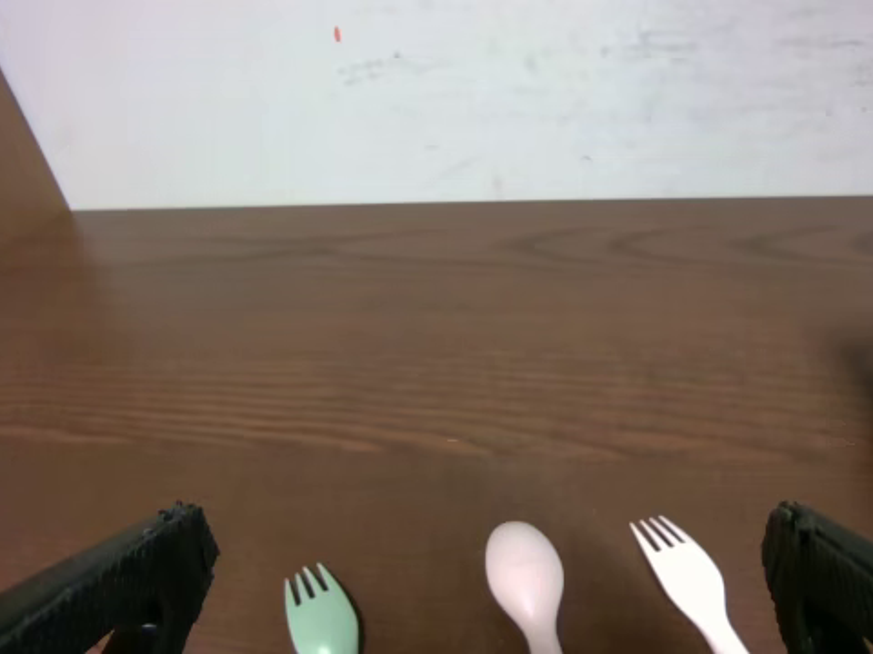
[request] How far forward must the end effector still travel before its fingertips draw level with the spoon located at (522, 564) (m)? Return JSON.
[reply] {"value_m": 0.117}
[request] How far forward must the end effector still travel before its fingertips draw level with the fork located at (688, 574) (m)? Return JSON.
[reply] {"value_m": 0.111}
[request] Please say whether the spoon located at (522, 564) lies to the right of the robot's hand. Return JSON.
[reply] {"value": true}
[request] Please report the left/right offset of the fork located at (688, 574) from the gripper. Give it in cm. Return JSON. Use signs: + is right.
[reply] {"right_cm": 9.0}
